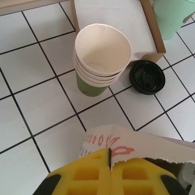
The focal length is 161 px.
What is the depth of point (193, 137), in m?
0.409
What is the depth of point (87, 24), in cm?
39.8
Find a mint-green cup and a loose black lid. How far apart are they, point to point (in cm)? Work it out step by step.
Mint-green cup: pixel (174, 14), depth ≈ 39.8 cm
Loose black lid: pixel (147, 77), depth ≈ 41.0 cm
Gap across the image ≈ 17.0 cm
Depth gap = 41.0 - 39.8 = 1.2 cm
Distance = √(gap across the image² + depth gap²) = √(17.0² + 1.2²) = 17.0 cm
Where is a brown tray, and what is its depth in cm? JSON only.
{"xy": [154, 32], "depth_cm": 42.9}
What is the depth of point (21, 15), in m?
0.398
